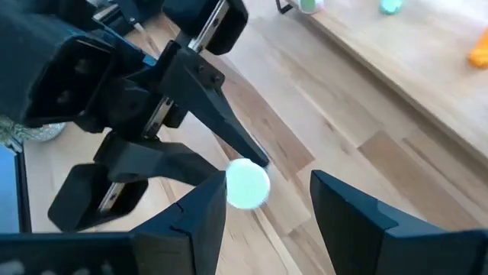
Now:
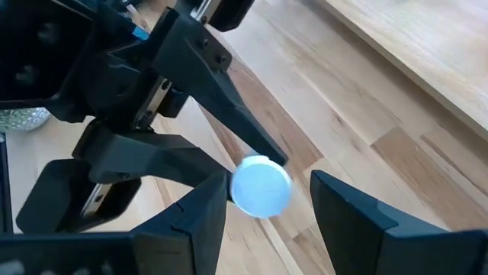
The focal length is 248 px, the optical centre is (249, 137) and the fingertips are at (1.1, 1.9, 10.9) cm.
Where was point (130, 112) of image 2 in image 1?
[140, 124]
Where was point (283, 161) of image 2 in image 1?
[264, 163]
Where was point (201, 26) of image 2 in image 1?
[197, 55]
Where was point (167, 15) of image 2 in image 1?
[170, 47]
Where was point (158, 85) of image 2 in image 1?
[163, 102]
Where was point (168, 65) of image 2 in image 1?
[171, 87]
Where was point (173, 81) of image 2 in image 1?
[174, 99]
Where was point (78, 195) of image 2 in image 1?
[97, 194]
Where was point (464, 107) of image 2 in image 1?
[438, 113]
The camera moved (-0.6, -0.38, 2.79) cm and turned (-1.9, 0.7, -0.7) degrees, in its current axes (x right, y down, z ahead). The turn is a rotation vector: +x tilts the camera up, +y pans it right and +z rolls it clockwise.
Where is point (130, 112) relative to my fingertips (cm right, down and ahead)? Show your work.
Match in image 1: (140, 124)
Lens distortion: small
Corrected for the turn = (140, 124) rotated by (1.9, -0.7, 0.7) degrees = (136, 114)
Shift in x = 136 - 130 = 6 px, too small to triangulate
Depth by eye ≈ 13.0 cm
Right of the camera = (x - centre x) * depth / focal length = (130 - 249) * 13.0 / 248 = -6.2 cm
Down from the camera = (y - centre y) * depth / focal length = (112 - 137) * 13.0 / 248 = -1.3 cm
From the fingertips = (right, down, depth) - fingertips = (-6.2, -1.3, 13.0) - (1.1, 1.9, 10.9) = (-7.3, -3.2, 2.1) cm
Between the fingers? no
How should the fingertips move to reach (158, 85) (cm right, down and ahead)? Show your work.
Match in image 1: (163, 102)
Lens distortion: small
Corrected for the turn = (163, 102) rotated by (1.9, -0.7, 0.7) degrees = (160, 92)
Shift in y = 92 - 85 = 7 px, too small to triangulate
Depth by eye ≈ 13.3 cm
Right of the camera = (x - centre x) * depth / focal length = (158 - 249) * 13.3 / 248 = -4.9 cm
Down from the camera = (y - centre y) * depth / focal length = (85 - 137) * 13.3 / 248 = -2.8 cm
From the fingertips = (right, down, depth) - fingertips = (-4.9, -2.8, 13.3) - (1.1, 1.9, 10.9) = (-6.0, -4.7, 2.4) cm
Between the fingers? no
